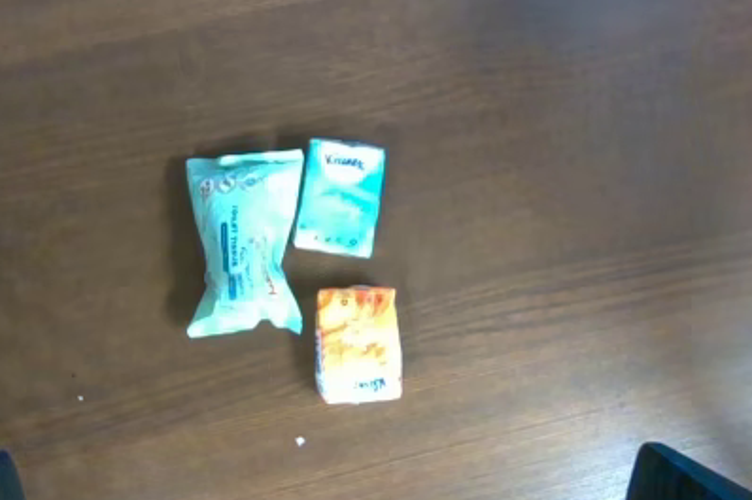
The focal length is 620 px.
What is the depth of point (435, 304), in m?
0.437
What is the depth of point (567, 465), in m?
0.433
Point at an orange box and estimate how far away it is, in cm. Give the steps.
Location: (359, 365)
Edges: (358, 287), (358, 402)
Size in the image = 402 - 287 = 115 px
True size ≈ 7.6 cm
Depth = focal length · true size / size in the image = 620 · 7.6 / 115 = 41.0 cm
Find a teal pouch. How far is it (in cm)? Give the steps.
Location: (342, 182)
Edges: (332, 251), (350, 141)
Size in the image = √((350 - 332)² + (251 - 141)²) = 111 px
True size ≈ 7.6 cm
Depth = focal length · true size / size in the image = 620 · 7.6 / 111 = 42.5 cm
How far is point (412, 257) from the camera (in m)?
0.438
